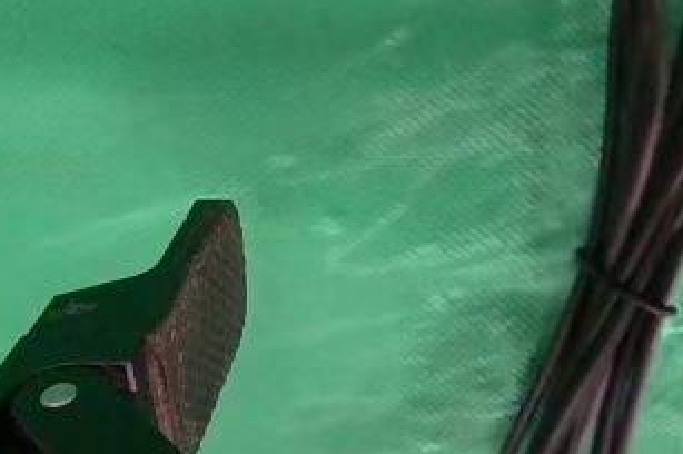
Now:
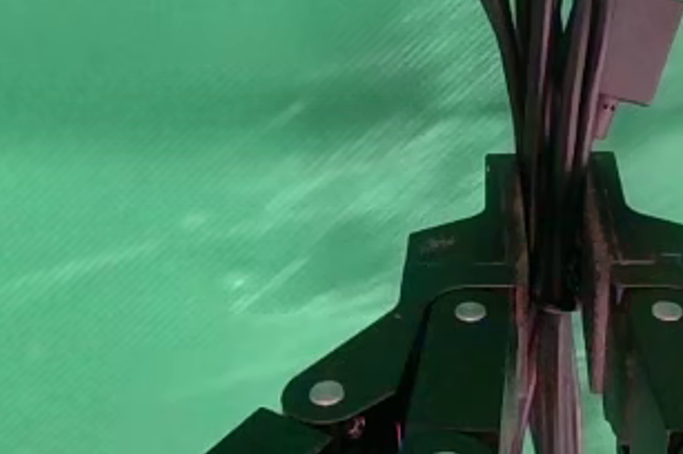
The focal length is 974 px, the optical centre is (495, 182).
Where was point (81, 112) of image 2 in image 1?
[156, 38]
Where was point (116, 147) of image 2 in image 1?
[196, 79]
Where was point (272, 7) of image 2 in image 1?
out of view
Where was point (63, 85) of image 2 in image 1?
[136, 7]
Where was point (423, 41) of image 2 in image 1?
out of view
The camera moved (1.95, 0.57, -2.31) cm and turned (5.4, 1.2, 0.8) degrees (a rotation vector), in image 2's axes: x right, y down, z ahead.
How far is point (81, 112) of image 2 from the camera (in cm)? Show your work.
Match in image 1: (156, 38)
Lens distortion: small
Corrected for the turn = (156, 38) rotated by (-5.4, -1.2, -0.8) degrees = (135, 135)
Parallax in x = 135 - 81 = 54 px
Pixels from centre = 135 - 495 = -360 px
Depth = (focal length · move right - pixels from centre · move ahead) / parallax = (974 · 1.95 - (-360) · (-2.31)) / 54 = (1899.3 - 831.6) / 54 = 1067.7 / 54 = 19.8 cm
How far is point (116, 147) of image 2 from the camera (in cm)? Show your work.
Match in image 1: (196, 79)
Lens distortion: small
Corrected for the turn = (196, 79) rotated by (-5.4, -1.2, -0.8) degrees = (174, 175)
Parallax in x = 174 - 116 = 58 px
Pixels from centre = 174 - 495 = -321 px
Depth = (focal length · move right - pixels from centre · move ahead) / parallax = (974 · 1.95 - (-321) · (-2.31)) / 58 = (1899.3 - 741.51) / 58 = 1157.79 / 58 = 20.0 cm
